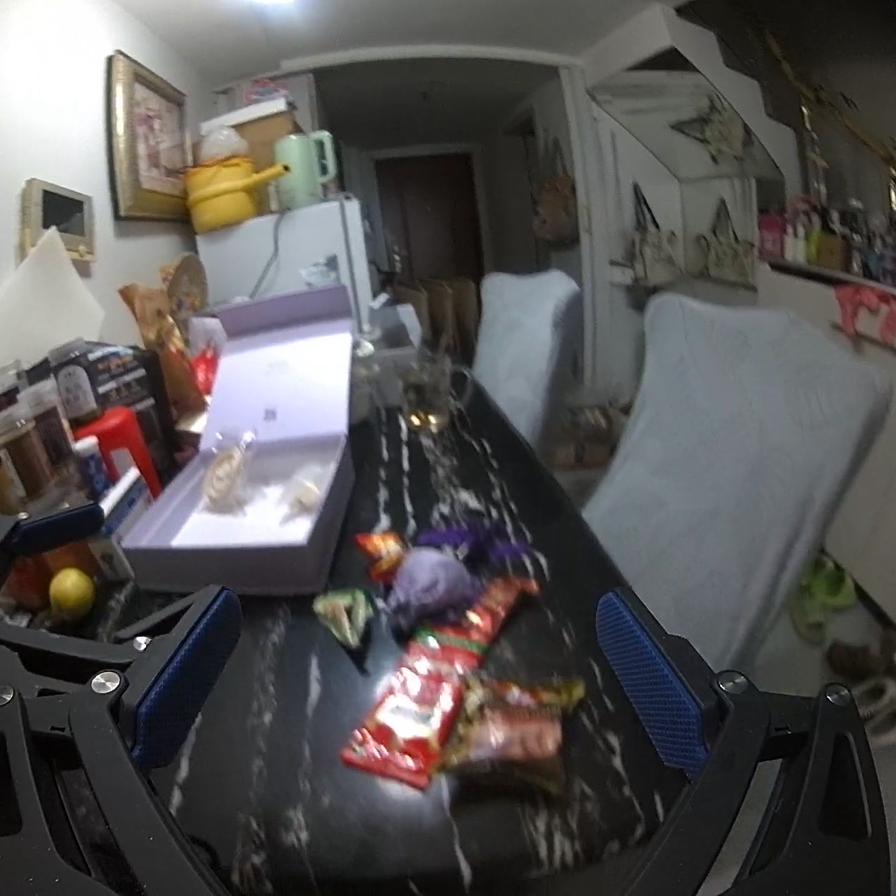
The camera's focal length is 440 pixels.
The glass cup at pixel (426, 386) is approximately 7.2 centimetres in width.
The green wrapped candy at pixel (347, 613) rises 2.5 centimetres from the table.
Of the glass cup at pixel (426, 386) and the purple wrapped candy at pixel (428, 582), the purple wrapped candy is less tall.
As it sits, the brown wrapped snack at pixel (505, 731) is 4.5 centimetres tall.
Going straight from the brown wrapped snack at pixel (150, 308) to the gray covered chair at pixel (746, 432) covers 86.0 centimetres.
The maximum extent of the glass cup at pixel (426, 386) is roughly 11.6 centimetres.
